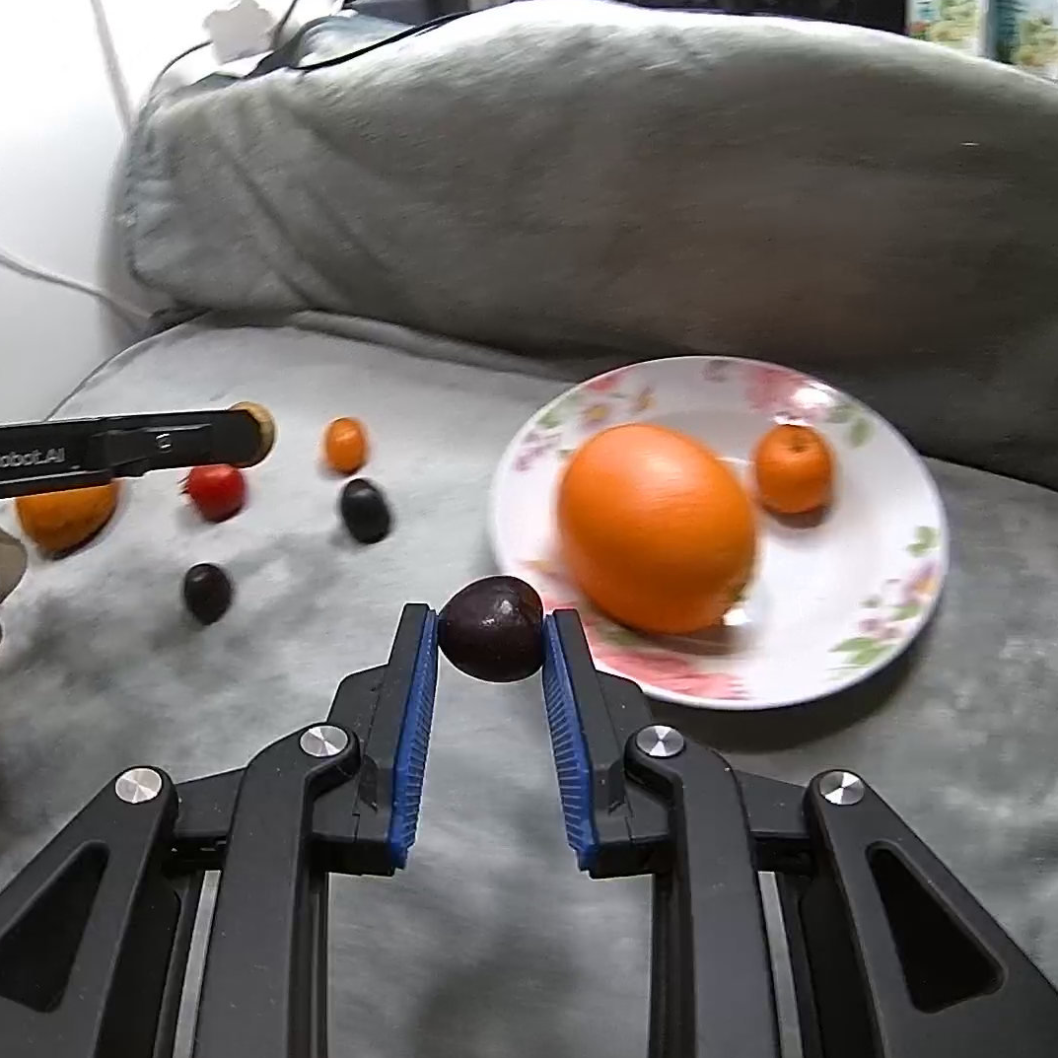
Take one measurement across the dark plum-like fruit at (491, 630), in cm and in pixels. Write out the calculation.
True size ≈ 2.2 cm
Opposite edges: (491, 577), (491, 680)
Size in pixels = 680 - 577 = 103 px
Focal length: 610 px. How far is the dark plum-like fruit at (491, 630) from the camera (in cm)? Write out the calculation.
Distance = focal length · true size / size in pixels = 610 · 2.2 / 103 = 13.0 cm
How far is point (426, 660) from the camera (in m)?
0.10
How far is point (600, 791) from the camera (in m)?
0.07
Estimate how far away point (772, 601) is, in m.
0.21
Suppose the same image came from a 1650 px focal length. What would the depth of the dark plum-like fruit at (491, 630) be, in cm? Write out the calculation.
Distance = focal length · true size / size in pixels = 1650 · 2.2 / 103 = 35.2 cm
